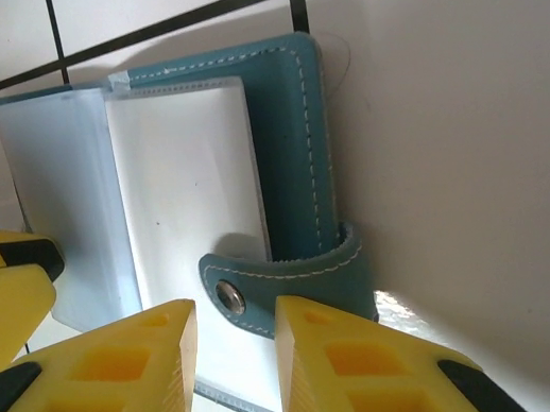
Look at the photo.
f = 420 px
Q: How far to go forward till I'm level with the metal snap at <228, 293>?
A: Something like 0.010m.
